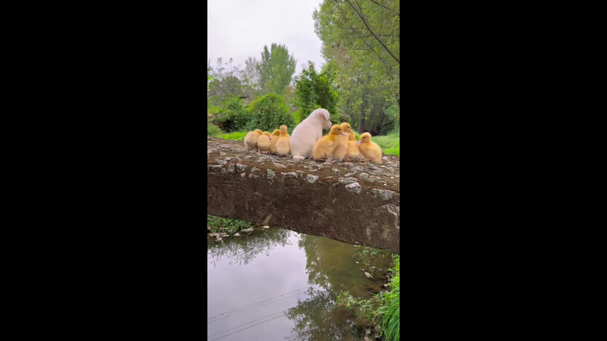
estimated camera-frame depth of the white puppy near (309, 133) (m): 1.40
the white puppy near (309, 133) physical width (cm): 10
